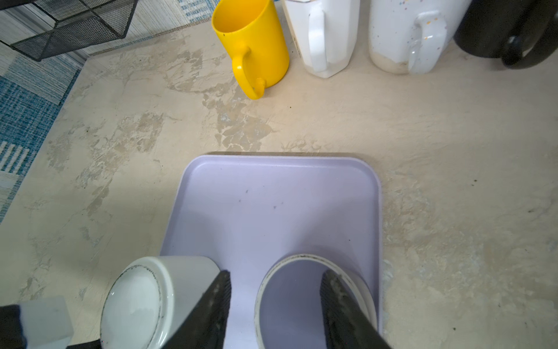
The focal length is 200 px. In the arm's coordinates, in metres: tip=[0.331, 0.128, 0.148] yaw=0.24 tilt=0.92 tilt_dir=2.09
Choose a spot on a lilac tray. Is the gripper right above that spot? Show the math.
Lilac tray: pixel (258, 208)
Where the gripper would land: (296, 277)
Error right in the image ≈ -0.066 m
Error up in the image ≈ 0.069 m
Image right, in the arm's axes = (cos(yaw), sin(yaw)) = (cos(0.24), sin(0.24)) = (0.971, 0.238)
Image up, in the arm's axes = (-sin(yaw), cos(yaw)) = (-0.238, 0.971)
Move = error right × image right + error up × image up = -0.066 × (0.971, 0.238) + 0.069 × (-0.238, 0.971) = (-0.081, 0.051) m
New position = tip + move = (0.331, 0.128) + (-0.081, 0.051) = (0.250, 0.179) m
Distance to move = √((-0.081)² + 0.051²) = 0.096 m
Lined up (within 0.02 m)? 0.096 ≥ 0.02, so no
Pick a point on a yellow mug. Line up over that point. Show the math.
Yellow mug: pixel (262, 73)
Where the gripper would land: (296, 277)
Error right in the image ≈ -0.047 m
Error up in the image ≈ 0.238 m
Image right, in the arm's axes = (cos(yaw), sin(yaw)) = (cos(0.24), sin(0.24)) = (0.971, 0.238)
Image up, in the arm's axes = (-sin(yaw), cos(yaw)) = (-0.238, 0.971)
Move = error right × image right + error up × image up = -0.047 × (0.971, 0.238) + 0.238 × (-0.238, 0.971) = (-0.102, 0.220) m
New position = tip + move = (0.331, 0.128) + (-0.102, 0.220) = (0.229, 0.348) m
Distance to move = √((-0.102)² + 0.220²) = 0.242 m
Lined up to begin with (within 0.02 m)? 0.242 ≥ 0.02, so no
